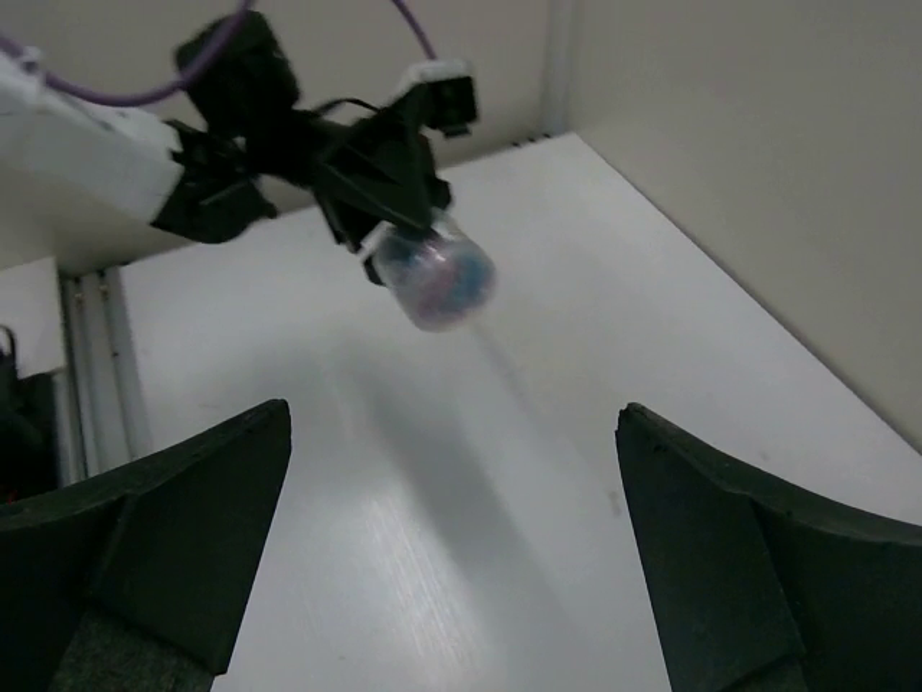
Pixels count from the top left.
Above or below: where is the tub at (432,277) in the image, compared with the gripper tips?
above
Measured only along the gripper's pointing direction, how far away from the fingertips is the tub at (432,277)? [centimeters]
14.6
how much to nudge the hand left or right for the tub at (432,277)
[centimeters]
left 1.8
